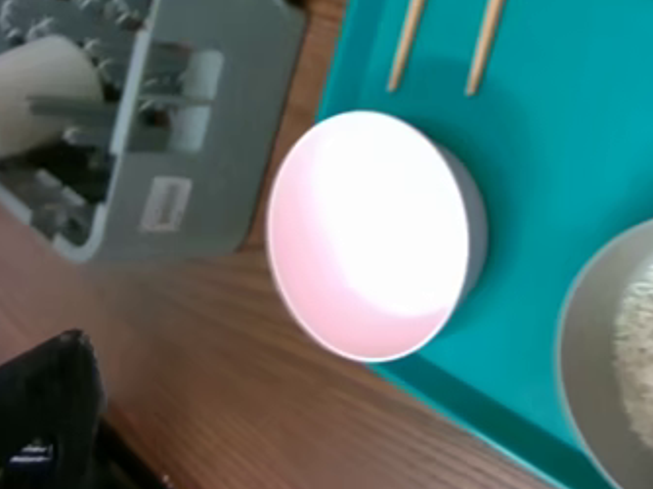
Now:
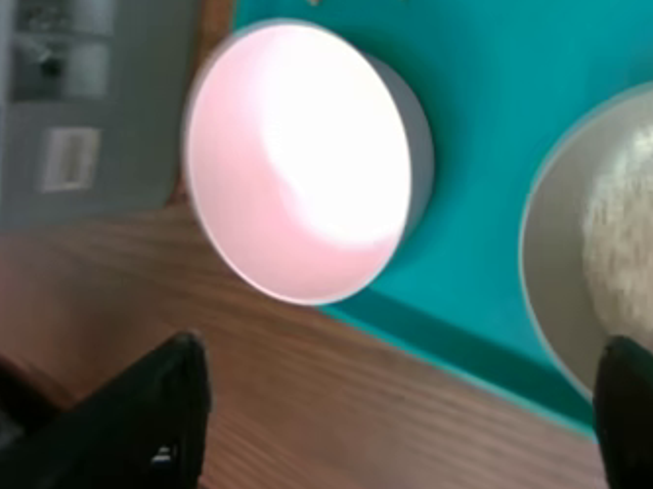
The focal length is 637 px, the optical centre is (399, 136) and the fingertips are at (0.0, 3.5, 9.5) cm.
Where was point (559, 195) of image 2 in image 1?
[598, 291]
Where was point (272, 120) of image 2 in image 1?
[345, 190]
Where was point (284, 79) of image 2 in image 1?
[360, 156]
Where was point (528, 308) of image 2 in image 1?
[561, 389]
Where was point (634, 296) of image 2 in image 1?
out of view
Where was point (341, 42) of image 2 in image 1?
[416, 133]
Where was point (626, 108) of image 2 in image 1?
out of view
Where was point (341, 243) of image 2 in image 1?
[396, 309]
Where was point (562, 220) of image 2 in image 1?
[598, 313]
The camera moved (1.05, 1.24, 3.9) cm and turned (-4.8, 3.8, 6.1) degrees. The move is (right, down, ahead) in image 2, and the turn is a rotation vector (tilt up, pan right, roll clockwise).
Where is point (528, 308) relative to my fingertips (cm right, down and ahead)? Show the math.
Match in image 1: (561, 389)
Lens distortion: small
Without the rotation = (561, 389) rotated by (4.8, -3.8, -6.1) degrees = (535, 310)
Parallax in x = 535 - 528 = 7 px, too small to triangulate
Depth ~ 22.3 cm
Right of the camera = (x - centre x) * depth / focal length = (528 - 399) * 22.3 / 637 = 4.5 cm
Down from the camera = (y - centre y) * depth / focal length = (308 - 136) * 22.3 / 637 = 6.0 cm
From the fingertips = (right, down, depth) - fingertips = (4.5, 6.0, 22.3) - (0.0, 3.5, 9.5) = (4.5, 2.5, 12.8) cm
Between the fingers? no
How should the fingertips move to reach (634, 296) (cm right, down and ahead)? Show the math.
Match in image 1: out of view, so can't triangulate
Depth ~ 24.0 cm
Right of the camera = (x - centre x) * depth / focal length = (634 - 399) * 24.0 / 637 = 8.9 cm
Down from the camera = (y - centre y) * depth / focal length = (296 - 136) * 24.0 / 637 = 6.0 cm
From the fingertips = (right, down, depth) - fingertips = (8.9, 6.0, 24.0) - (0.0, 3.5, 9.5) = (8.9, 2.5, 14.5) cm
Between the fingers? no
